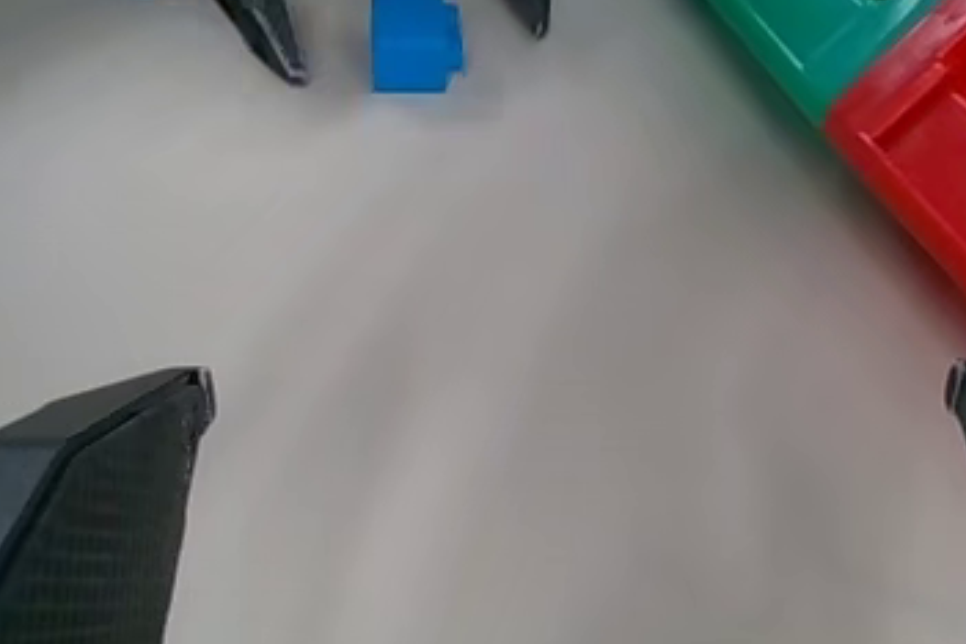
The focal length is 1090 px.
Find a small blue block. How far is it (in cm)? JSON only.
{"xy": [419, 39], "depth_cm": 27.1}
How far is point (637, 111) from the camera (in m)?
0.285
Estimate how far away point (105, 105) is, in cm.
26.5
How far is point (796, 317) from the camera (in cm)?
23.3
